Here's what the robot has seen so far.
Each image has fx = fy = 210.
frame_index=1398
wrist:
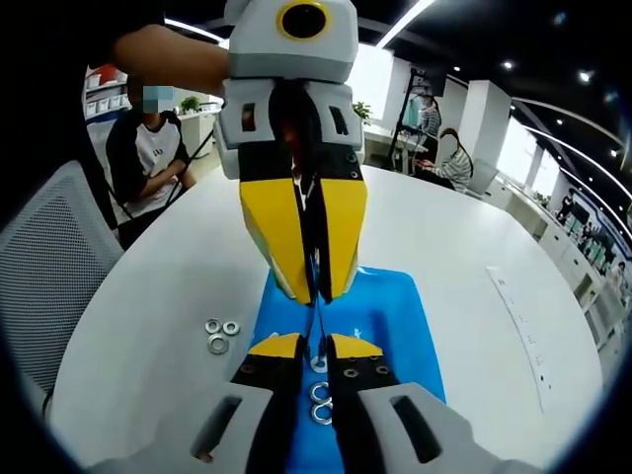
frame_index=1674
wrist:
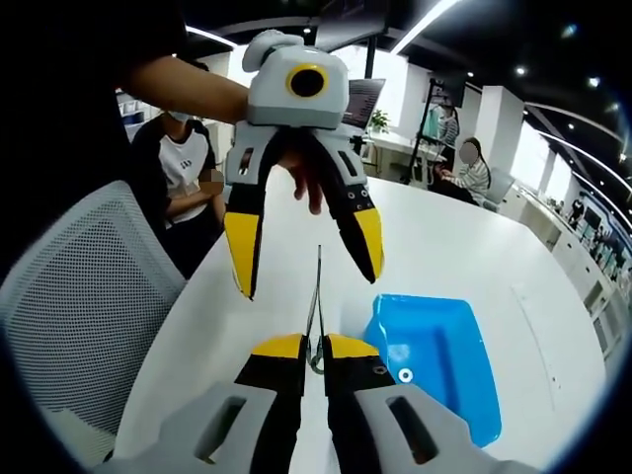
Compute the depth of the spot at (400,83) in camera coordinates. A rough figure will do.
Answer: About 297 cm.
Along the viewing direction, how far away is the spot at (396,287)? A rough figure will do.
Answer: About 27 cm.
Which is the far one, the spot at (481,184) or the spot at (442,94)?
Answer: The spot at (481,184).
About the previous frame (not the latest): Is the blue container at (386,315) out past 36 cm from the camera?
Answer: No.
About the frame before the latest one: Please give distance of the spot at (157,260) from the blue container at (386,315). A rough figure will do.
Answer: About 27 cm.
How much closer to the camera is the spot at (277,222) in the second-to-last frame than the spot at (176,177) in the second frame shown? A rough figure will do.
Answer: 54 cm.
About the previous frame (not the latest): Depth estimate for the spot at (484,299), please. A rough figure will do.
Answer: About 23 cm.
